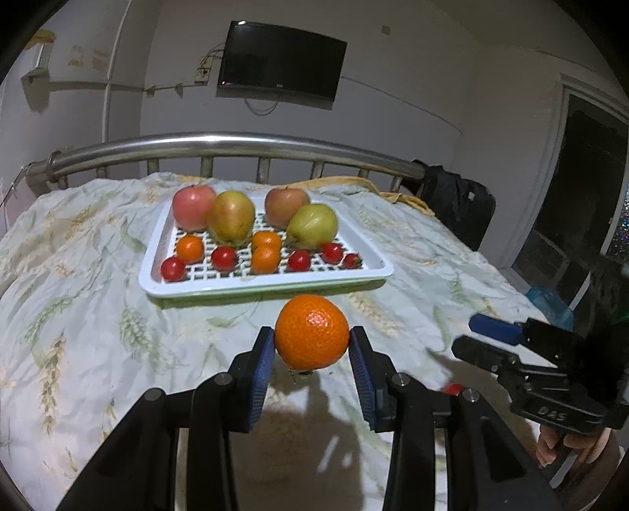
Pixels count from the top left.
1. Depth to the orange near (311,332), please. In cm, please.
10.7 centimeters
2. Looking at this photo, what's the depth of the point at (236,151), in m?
0.487 meters
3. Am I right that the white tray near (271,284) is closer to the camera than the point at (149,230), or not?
Yes
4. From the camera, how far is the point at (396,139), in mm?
1683 millimeters
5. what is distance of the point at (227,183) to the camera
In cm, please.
48.8 centimeters
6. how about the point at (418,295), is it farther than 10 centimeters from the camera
Yes
